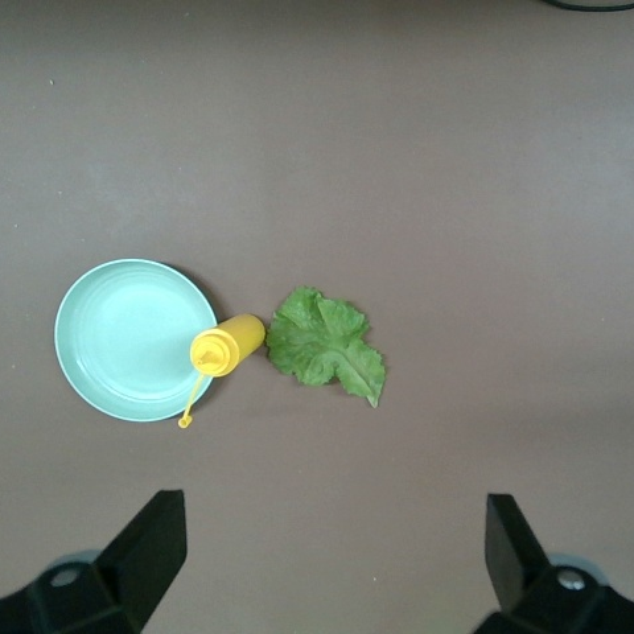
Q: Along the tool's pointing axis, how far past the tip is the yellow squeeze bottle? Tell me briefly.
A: Looks like 32.1 cm.
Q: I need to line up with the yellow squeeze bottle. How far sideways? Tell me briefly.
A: Close to 13.2 cm left.
